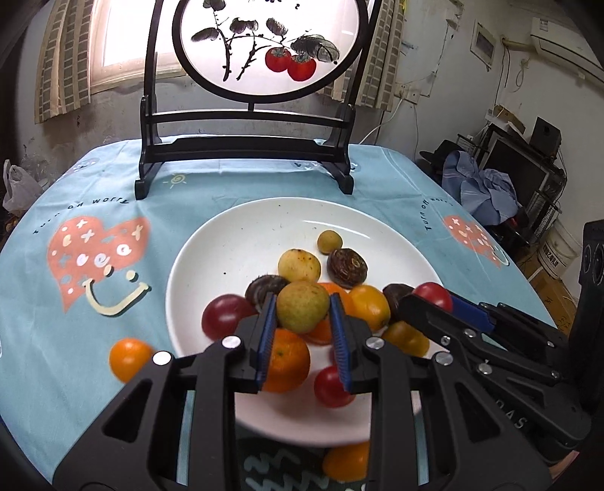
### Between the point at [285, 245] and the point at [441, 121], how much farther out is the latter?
80.6 centimeters

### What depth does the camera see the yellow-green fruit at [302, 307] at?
10.5 centimeters

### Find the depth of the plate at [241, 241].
23.9 centimeters

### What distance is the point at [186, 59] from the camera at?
24.8 centimeters

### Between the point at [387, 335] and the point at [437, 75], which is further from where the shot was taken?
the point at [437, 75]

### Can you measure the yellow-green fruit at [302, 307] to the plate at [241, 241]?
15.1 centimeters

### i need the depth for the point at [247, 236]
24.6 centimeters

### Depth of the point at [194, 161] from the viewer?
38.6 centimeters

